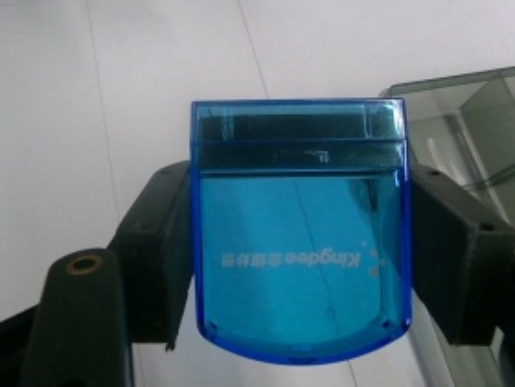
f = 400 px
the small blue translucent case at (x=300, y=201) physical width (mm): 43
